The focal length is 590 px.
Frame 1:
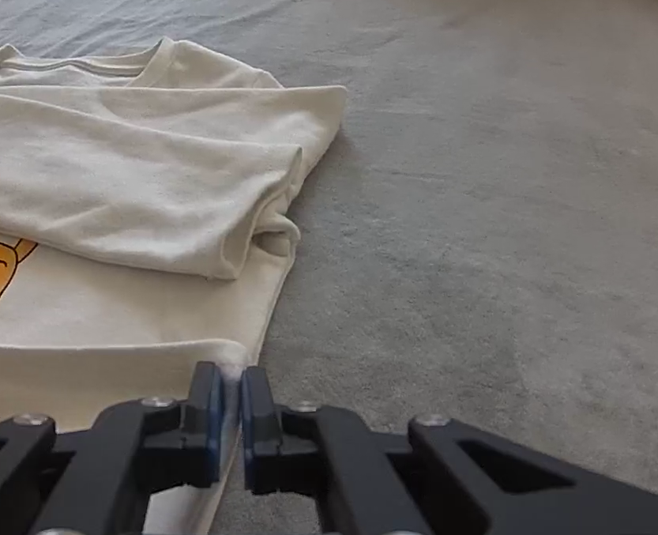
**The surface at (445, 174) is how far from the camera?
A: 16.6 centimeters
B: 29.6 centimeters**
B

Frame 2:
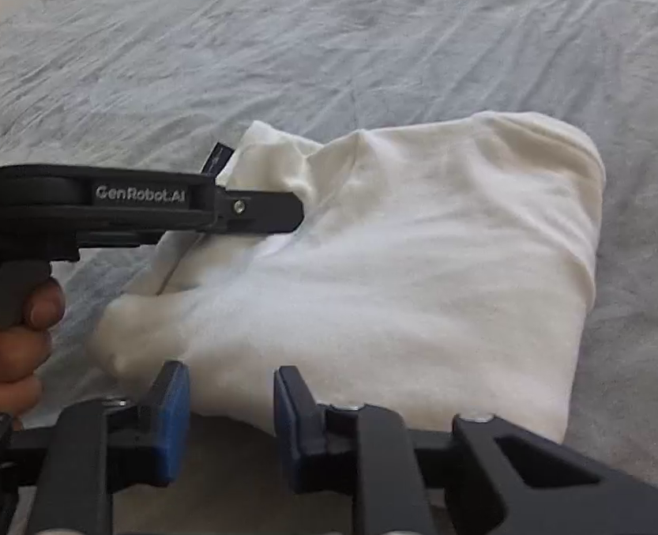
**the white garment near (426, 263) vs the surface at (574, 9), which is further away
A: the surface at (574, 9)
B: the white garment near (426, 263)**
A

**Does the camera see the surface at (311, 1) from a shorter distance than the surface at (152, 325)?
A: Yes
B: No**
B

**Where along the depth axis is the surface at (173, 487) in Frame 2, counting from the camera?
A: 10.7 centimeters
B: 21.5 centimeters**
B

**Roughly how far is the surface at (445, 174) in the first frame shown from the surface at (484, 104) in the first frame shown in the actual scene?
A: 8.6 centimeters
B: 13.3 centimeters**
A

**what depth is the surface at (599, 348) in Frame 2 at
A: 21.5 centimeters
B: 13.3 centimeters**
A

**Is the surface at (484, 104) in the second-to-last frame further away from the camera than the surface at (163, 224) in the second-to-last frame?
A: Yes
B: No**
A

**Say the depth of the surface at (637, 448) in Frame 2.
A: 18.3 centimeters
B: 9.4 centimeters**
A

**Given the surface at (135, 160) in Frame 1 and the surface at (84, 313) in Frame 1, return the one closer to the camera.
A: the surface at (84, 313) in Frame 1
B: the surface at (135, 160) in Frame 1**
A

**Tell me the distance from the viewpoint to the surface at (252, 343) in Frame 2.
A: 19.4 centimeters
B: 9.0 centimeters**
A

